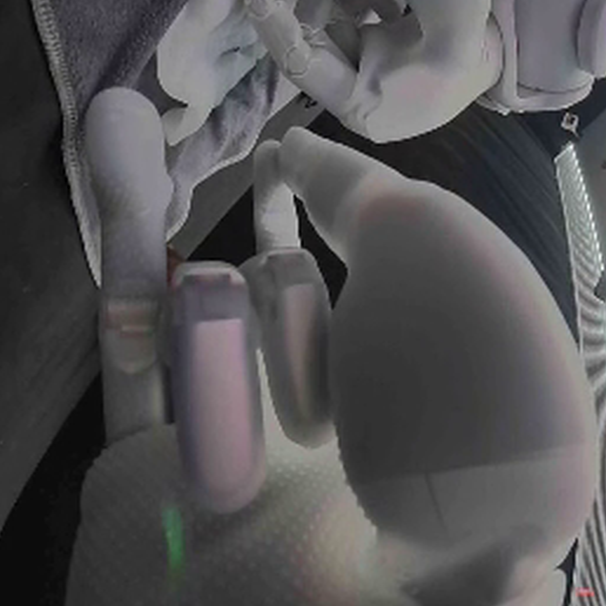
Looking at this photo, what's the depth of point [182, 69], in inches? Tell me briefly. Somewhere near 6.0in.
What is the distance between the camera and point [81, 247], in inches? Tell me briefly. 7.0in from the camera.
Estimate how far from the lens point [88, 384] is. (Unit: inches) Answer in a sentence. I'd say 12.7in.
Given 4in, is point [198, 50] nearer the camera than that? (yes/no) No
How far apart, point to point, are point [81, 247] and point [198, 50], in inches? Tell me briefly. About 4.9in, straight-line.
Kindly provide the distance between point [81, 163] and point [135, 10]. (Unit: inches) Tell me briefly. Around 2.3in.
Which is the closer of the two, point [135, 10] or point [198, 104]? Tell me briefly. Going with point [135, 10].
